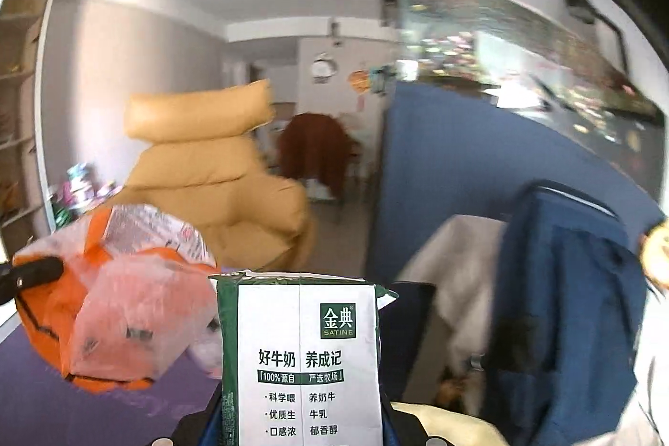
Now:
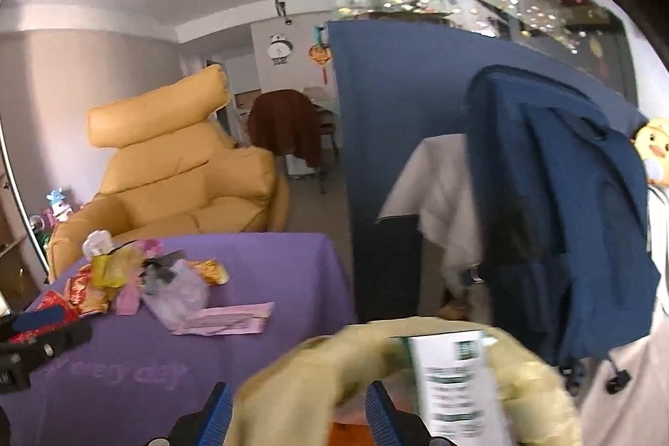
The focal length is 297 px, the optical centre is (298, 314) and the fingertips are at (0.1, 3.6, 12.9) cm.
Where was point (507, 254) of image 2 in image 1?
[507, 361]
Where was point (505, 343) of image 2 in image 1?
[488, 435]
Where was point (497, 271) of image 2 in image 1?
[495, 371]
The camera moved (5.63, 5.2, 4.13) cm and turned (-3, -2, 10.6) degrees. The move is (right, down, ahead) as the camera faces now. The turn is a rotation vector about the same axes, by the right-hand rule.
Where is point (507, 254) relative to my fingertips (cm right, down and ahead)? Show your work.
Match in image 1: (507, 361)
Lens distortion: too large to triangulate
Depth by eye ≈ 24.3 cm
Right of the camera ≈ 21.5 cm
Down from the camera ≈ -6.2 cm
From the fingertips = (right, down, depth) - fingertips = (21.5, -6.2, 24.3) - (0.1, 3.6, 12.9) = (21.4, -9.8, 11.4) cm
If I closed now, would that point be between the fingertips? no
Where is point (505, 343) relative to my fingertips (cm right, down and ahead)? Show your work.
Match in image 1: (488, 435)
Lens distortion: too large to triangulate
Depth by eye ≈ 19.3 cm
Right of the camera ≈ 16.5 cm
Down from the camera ≈ 2.3 cm
From the fingertips = (right, down, depth) - fingertips = (16.5, 2.3, 19.3) - (0.1, 3.6, 12.9) = (16.4, -1.3, 6.4) cm
If I closed now, would that point be between the fingertips? no
